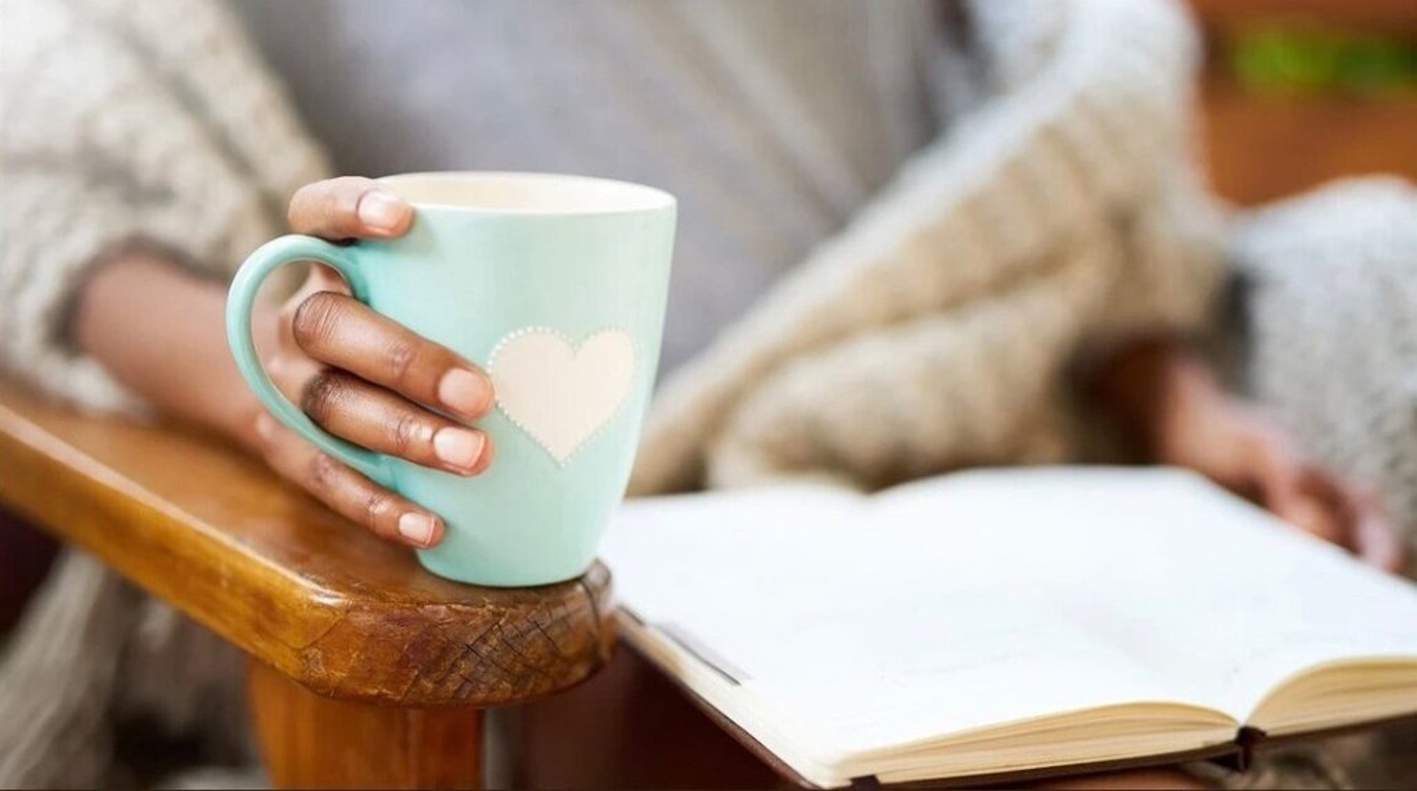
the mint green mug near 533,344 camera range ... 55.3 cm.
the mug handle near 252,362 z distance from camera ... 56.5 cm.
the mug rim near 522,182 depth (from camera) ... 62.2 cm.
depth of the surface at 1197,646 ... 64.9 cm.
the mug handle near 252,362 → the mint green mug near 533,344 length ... 7.9 cm.
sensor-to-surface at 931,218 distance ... 85.5 cm.
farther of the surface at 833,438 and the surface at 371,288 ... The surface at 833,438.
